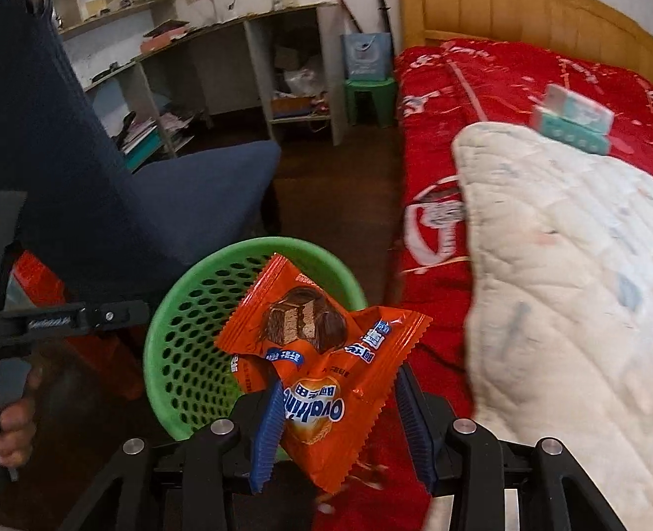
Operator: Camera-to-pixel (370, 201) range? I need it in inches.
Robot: 45.8 inches
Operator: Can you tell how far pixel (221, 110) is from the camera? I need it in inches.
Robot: 76.3 inches
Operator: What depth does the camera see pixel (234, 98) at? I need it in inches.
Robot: 72.9 inches
